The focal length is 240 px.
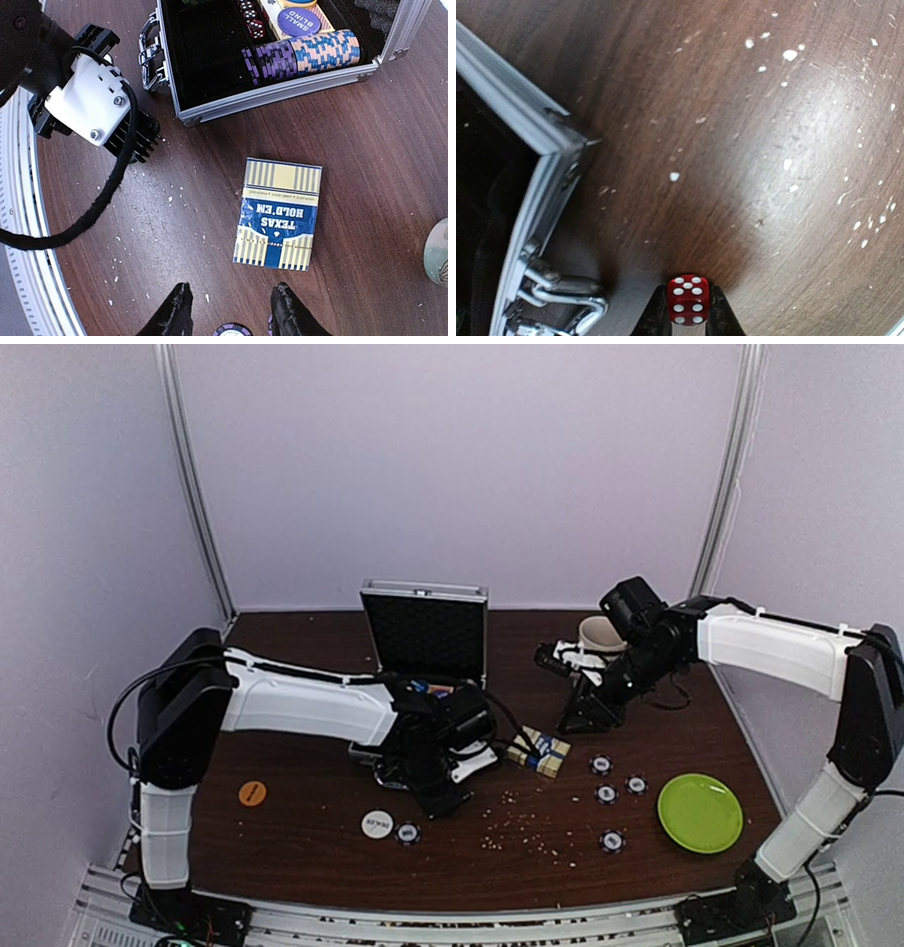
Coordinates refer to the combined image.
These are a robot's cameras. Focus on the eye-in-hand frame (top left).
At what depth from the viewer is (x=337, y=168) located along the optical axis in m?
0.210

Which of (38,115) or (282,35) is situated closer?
(38,115)

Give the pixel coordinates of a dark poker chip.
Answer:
(233, 329)

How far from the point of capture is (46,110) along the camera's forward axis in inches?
5.78

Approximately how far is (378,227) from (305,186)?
0.092 metres

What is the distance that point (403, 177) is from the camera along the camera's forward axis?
7.77 inches

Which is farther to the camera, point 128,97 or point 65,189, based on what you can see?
point 65,189

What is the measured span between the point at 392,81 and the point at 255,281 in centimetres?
26.2

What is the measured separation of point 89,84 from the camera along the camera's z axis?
133 mm

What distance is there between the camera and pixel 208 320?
0.661 feet

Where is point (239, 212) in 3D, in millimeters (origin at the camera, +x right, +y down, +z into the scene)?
(11, 42, 217)

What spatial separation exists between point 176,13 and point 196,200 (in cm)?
22.3

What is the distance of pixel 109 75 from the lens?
0.134 m

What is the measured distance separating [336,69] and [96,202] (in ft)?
0.749

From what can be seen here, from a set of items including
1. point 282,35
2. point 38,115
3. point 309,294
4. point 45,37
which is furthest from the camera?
point 282,35

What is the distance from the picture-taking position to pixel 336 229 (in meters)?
0.201

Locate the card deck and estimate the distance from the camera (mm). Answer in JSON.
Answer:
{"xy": [278, 214], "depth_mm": 191}

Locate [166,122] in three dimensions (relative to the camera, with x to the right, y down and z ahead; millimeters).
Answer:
(-65, -46, 244)

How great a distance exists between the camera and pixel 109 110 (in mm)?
130
